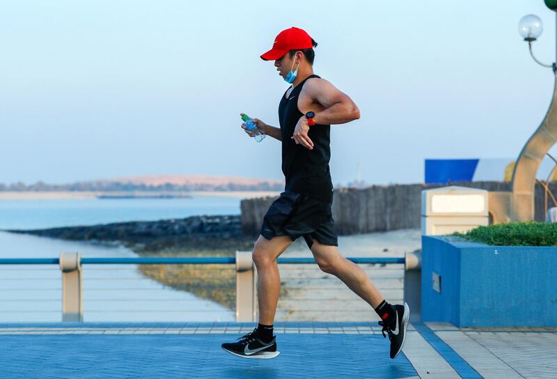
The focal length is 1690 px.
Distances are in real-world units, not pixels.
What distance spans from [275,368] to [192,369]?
1.71ft

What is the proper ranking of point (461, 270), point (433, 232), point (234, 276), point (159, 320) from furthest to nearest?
point (234, 276)
point (159, 320)
point (433, 232)
point (461, 270)

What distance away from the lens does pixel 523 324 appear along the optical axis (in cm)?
1370

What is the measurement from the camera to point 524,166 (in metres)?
29.2

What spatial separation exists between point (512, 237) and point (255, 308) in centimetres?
400

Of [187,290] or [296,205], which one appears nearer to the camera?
[296,205]

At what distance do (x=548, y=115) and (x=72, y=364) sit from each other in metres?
19.0

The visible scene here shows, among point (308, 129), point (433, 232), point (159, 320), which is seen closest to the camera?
point (308, 129)

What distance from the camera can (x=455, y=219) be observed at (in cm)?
1992

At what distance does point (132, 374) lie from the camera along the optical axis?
1010cm

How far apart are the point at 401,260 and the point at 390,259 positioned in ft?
0.62

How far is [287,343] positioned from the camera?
12.4 metres

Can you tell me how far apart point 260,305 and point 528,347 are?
223 cm

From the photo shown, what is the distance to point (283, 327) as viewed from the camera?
1387 cm

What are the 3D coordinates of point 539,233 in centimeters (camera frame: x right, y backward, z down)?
(215, -1390, 36)

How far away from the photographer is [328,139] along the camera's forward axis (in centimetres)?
1071

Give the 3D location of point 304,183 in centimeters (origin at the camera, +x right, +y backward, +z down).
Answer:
(16, -1062, -4)

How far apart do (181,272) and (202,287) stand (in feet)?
40.9

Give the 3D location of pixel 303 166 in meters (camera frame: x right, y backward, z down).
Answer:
(0.16, -10.62, -0.15)

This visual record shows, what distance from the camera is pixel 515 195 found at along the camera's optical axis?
92.4 feet

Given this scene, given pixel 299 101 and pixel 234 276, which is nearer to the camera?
pixel 299 101

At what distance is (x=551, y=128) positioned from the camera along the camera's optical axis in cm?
2870
